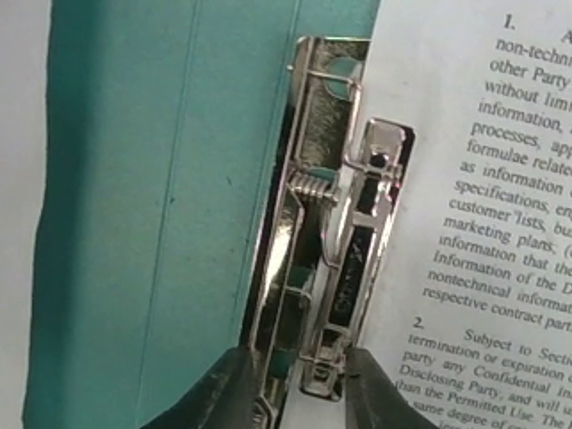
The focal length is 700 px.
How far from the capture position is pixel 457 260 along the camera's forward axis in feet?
0.527

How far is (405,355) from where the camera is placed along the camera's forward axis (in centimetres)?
16.8

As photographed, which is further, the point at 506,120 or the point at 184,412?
the point at 506,120

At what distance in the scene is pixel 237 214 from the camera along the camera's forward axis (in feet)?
0.537

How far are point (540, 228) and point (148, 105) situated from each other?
0.303 ft

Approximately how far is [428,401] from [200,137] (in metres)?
0.085

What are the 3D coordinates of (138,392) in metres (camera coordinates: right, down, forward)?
(-0.038, 0.046, 0.179)

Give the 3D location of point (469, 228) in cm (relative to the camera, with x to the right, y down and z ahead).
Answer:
(4.2, 0.3, 15.8)

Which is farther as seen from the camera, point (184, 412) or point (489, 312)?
point (489, 312)

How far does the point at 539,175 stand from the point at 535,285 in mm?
26

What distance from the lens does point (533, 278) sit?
0.523ft

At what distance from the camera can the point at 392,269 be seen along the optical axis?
0.534 feet

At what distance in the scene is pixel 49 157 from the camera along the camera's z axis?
165 millimetres

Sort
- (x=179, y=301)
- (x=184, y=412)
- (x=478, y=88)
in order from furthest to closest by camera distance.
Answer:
(x=179, y=301)
(x=478, y=88)
(x=184, y=412)

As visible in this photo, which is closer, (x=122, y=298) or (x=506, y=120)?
(x=506, y=120)

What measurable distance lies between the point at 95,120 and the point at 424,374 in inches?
3.87

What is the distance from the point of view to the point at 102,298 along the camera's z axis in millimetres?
173

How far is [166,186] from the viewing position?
164mm

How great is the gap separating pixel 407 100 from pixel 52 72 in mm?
78

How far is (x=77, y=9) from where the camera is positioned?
155mm

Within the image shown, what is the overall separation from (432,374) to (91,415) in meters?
0.089

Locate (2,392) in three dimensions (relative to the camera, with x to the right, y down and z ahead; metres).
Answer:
(-0.074, 0.047, 0.183)

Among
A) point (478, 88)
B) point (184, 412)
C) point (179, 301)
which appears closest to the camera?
point (184, 412)
